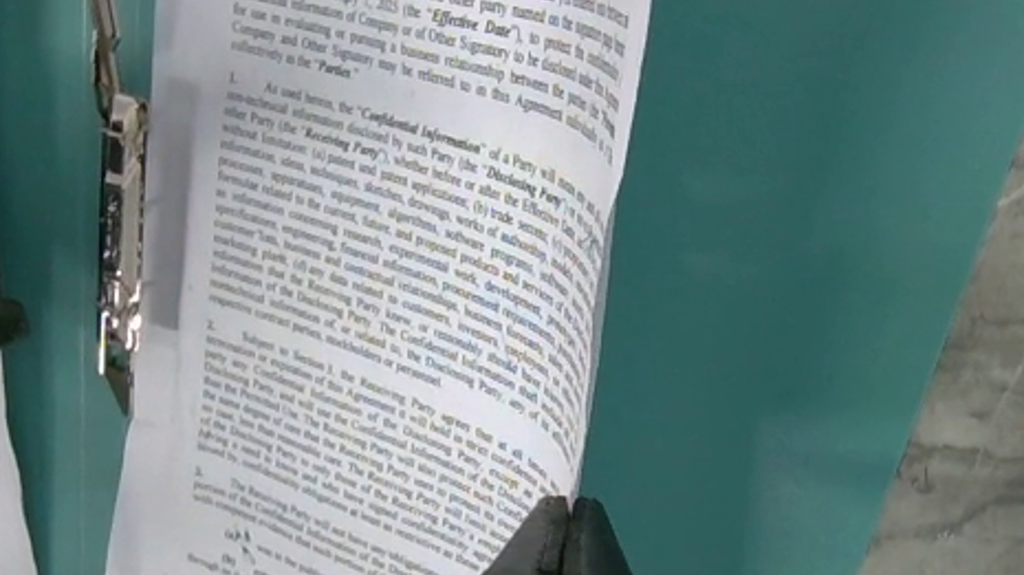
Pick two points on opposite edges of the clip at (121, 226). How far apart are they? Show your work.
True span ≈ 12.1 cm
Edges: (115, 4), (127, 412)
Span in pixels = √((127 - 115)² + (412 - 4)²) = 408 px
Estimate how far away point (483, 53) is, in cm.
20.3
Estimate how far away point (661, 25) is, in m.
0.187
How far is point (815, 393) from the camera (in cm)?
19.4
